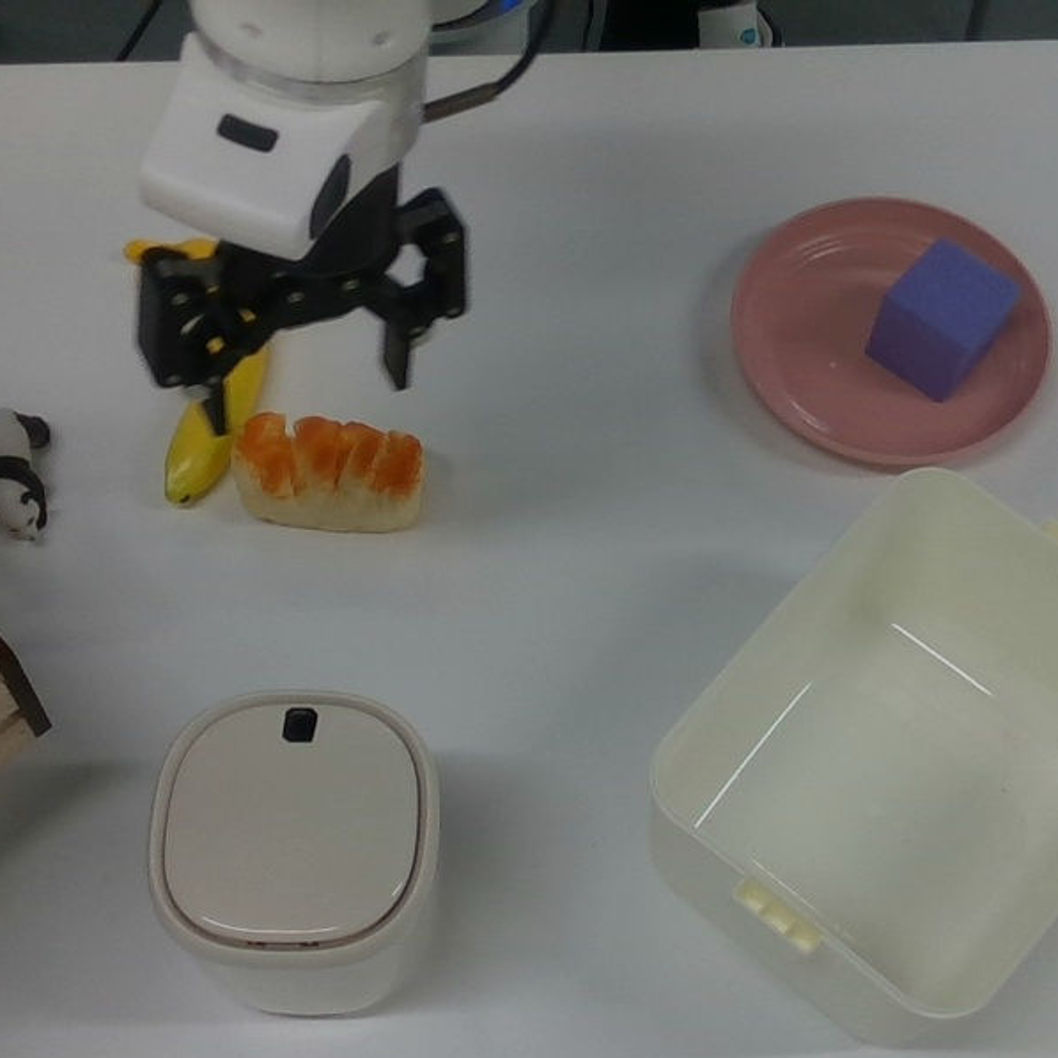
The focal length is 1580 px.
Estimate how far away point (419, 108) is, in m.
0.605
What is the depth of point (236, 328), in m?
0.692
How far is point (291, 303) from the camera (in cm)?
67.4
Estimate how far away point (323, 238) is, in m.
0.627
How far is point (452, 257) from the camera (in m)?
0.709
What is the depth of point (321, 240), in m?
0.628
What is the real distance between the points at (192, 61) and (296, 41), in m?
0.046
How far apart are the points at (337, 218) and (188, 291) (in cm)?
7.5
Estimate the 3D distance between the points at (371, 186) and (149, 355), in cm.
13.8
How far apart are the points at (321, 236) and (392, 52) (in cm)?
8.9
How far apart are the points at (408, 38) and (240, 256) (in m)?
0.131
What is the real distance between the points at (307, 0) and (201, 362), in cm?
20.0
